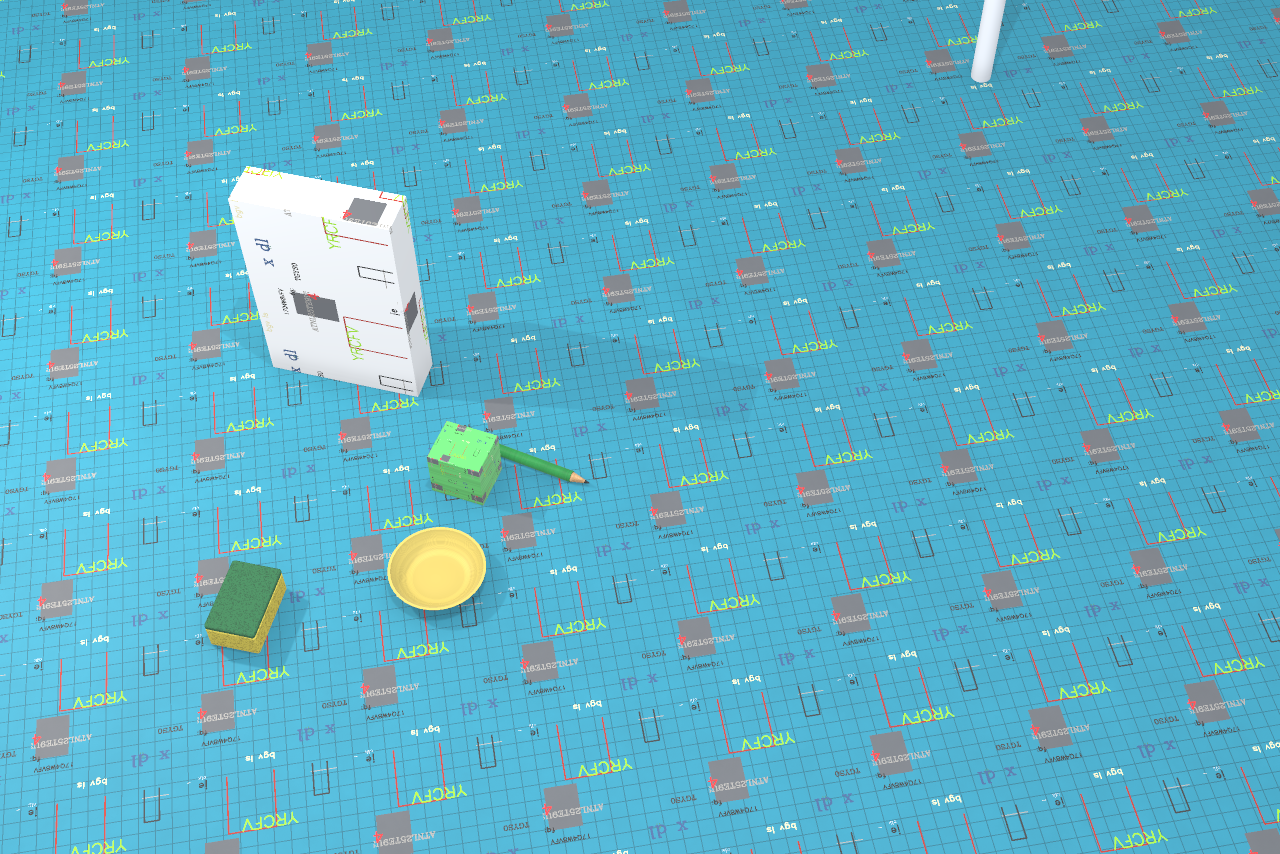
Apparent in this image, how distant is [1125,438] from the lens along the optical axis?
6.903ft

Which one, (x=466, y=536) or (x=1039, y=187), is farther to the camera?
(x=1039, y=187)

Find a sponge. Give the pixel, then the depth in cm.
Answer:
(245,606), 192.4 cm

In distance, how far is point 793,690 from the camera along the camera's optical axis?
190.1 centimetres

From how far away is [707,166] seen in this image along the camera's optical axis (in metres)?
2.389

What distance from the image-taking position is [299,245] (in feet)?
6.492

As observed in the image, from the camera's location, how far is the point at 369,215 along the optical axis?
1930 millimetres

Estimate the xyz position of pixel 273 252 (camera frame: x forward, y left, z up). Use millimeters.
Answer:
(2001, 416, 198)

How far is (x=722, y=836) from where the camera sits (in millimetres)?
1799

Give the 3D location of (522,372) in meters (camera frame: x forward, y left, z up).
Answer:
(2.172, 0.145, 0.067)

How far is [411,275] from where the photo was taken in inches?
79.76

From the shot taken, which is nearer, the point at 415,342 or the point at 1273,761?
the point at 1273,761

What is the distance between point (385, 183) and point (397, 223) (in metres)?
0.453

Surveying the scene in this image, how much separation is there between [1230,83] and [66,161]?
5.314ft

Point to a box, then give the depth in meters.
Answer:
(464, 462), 2.007 meters

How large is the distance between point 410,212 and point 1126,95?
101.0 cm

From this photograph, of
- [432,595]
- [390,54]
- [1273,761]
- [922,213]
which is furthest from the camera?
[390,54]

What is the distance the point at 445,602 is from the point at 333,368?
1.183 ft

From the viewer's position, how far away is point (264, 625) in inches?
75.99
